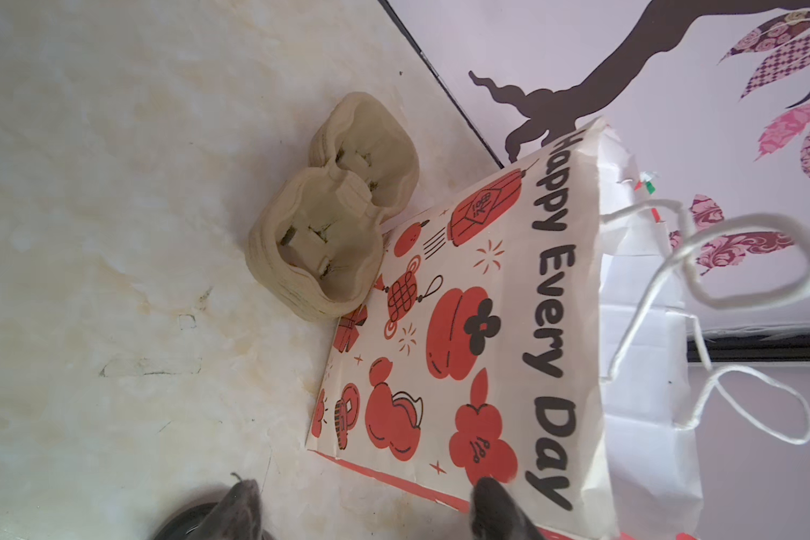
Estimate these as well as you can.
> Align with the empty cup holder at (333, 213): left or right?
left
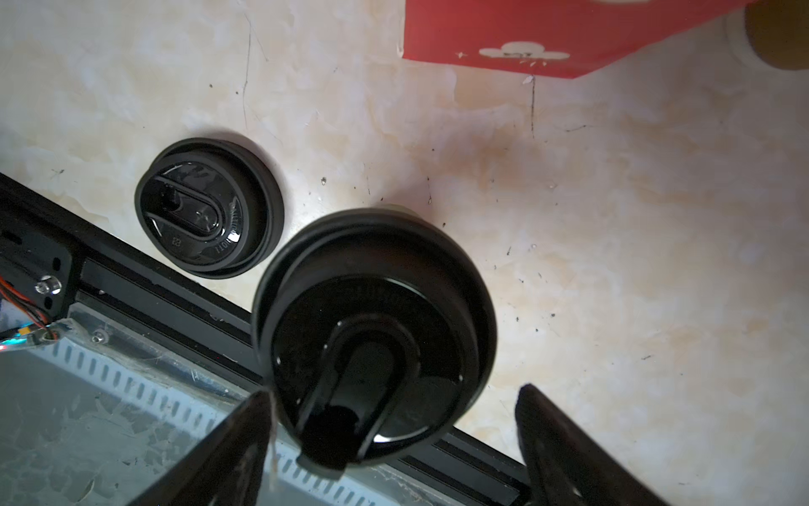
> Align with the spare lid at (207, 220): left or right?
left
